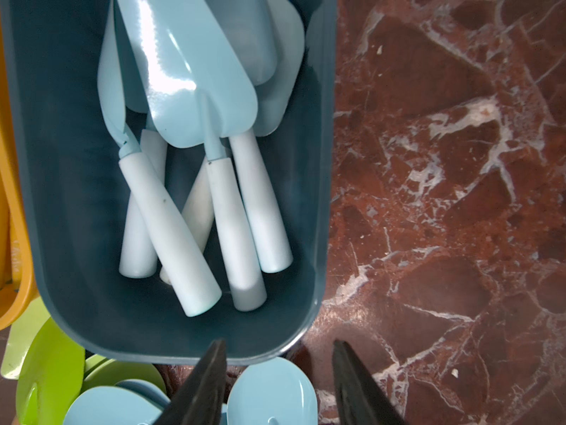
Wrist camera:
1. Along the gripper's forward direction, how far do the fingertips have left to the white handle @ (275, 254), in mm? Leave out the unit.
78
